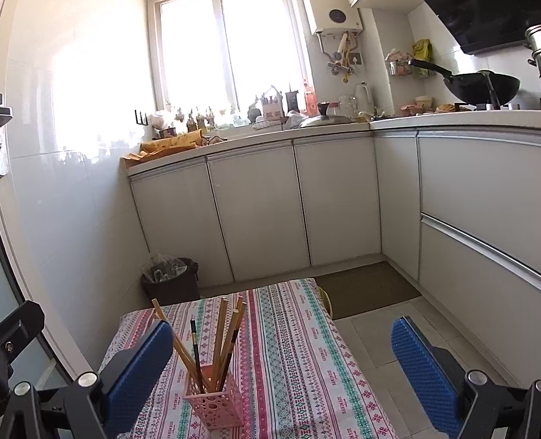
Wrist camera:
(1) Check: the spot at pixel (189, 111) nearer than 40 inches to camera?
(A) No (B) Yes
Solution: A
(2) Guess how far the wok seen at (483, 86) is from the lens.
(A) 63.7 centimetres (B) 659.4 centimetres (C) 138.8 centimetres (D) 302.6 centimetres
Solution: A
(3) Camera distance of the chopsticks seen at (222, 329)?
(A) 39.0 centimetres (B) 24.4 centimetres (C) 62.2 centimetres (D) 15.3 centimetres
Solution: A
